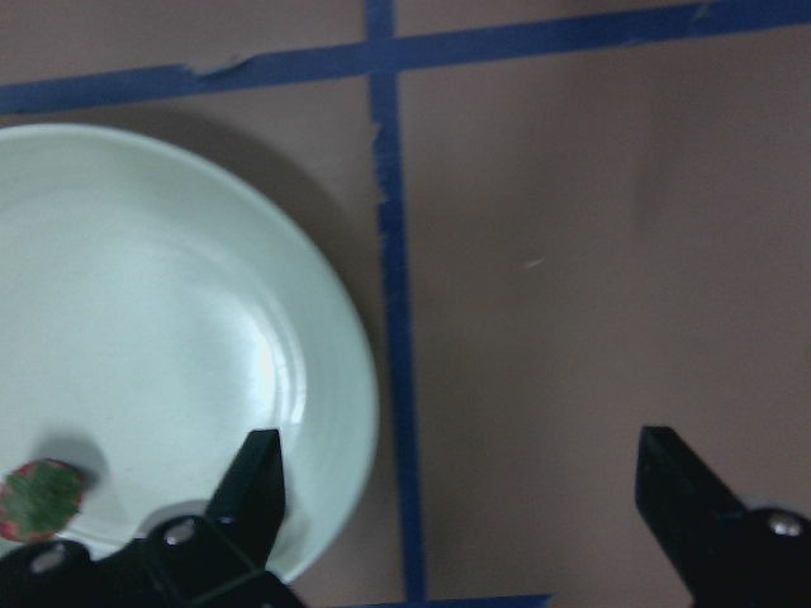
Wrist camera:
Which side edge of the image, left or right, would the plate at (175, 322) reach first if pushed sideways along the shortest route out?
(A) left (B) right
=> A
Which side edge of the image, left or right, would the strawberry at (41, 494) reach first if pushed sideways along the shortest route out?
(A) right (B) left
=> B
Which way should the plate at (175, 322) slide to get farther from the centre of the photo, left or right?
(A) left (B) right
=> A
